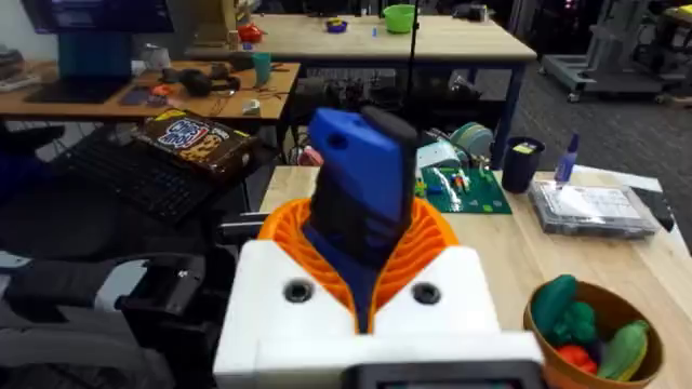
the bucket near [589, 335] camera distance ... 0.5 m
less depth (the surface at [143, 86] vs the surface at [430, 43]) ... The surface at [143, 86]
